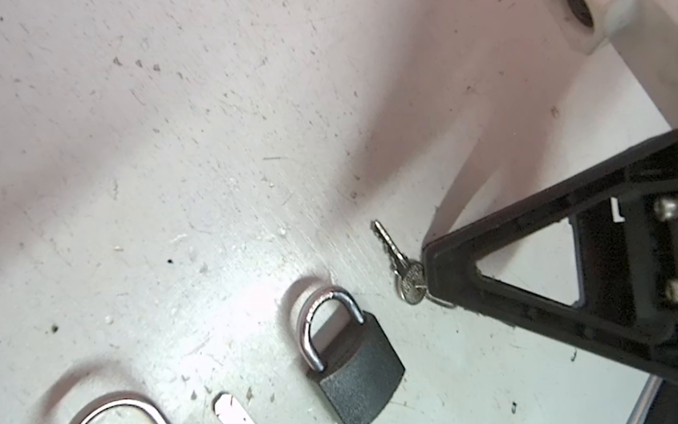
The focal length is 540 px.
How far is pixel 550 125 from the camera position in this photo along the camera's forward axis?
277 millimetres

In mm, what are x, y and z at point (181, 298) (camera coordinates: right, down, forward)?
(-49, 25, 166)

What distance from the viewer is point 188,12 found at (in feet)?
0.52

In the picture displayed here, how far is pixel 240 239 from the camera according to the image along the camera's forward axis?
0.18 meters

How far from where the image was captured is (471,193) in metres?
0.24

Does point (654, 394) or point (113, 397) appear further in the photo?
point (654, 394)

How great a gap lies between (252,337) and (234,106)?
7.3 centimetres

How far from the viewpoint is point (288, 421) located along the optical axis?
0.641 feet

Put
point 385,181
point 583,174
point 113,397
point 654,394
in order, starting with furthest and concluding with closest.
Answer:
point 654,394
point 385,181
point 583,174
point 113,397

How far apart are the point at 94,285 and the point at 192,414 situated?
5.2 centimetres

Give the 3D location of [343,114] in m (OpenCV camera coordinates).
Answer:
(0.001, -0.034, 0.198)

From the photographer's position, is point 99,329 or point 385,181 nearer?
point 99,329

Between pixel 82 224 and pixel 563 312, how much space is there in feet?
0.46

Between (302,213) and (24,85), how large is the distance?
0.312ft

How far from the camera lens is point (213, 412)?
176 millimetres

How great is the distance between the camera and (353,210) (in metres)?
0.20

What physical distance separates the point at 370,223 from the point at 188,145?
0.08 metres

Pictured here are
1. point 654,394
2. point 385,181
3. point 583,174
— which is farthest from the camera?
point 654,394

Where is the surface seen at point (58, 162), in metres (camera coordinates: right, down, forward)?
(-0.077, -0.013, 0.140)

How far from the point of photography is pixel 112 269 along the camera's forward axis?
0.499 ft

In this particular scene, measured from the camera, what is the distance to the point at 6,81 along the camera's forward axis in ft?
0.43

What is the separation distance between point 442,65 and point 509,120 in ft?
0.16

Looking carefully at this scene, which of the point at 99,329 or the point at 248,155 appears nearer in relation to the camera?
the point at 99,329
